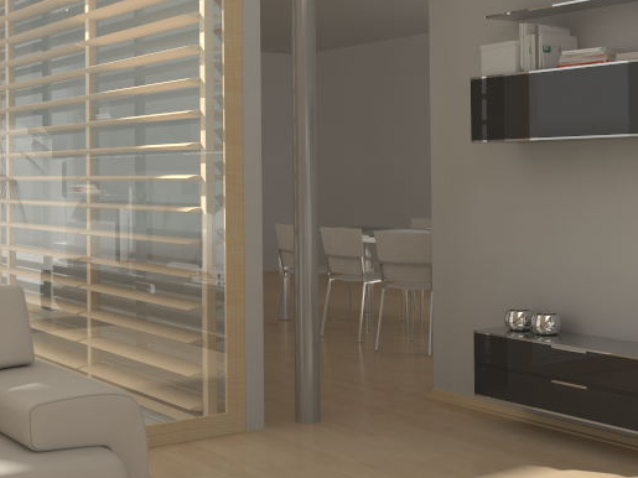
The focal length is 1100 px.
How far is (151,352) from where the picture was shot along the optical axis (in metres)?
4.97

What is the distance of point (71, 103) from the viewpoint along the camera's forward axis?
15.4ft

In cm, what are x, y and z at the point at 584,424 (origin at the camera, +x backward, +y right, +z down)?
(-511, 122, 85)

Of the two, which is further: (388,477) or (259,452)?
(259,452)

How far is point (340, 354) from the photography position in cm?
740

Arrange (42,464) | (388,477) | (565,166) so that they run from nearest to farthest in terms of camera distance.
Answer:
(42,464), (388,477), (565,166)

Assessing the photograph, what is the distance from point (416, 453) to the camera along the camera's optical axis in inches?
189

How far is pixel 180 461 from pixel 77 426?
154cm

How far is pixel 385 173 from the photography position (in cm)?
1240

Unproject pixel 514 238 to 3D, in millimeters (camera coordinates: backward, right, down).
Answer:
(-5415, 965, -5)

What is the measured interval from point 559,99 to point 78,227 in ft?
7.05

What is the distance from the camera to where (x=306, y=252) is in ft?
17.6

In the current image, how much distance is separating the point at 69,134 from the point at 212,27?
86cm

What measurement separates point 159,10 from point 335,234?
3.38 metres

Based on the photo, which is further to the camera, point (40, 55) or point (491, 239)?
point (491, 239)

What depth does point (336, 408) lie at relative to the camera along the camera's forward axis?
5.75m

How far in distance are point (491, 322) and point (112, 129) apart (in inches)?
84.2

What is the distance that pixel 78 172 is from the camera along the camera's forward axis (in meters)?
4.73

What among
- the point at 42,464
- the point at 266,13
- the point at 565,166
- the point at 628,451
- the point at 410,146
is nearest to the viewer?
the point at 42,464

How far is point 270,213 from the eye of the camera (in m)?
13.6

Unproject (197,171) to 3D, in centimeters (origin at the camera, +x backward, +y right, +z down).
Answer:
(-506, -56, -31)

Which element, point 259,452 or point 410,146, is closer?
point 259,452

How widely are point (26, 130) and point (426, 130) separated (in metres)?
7.60
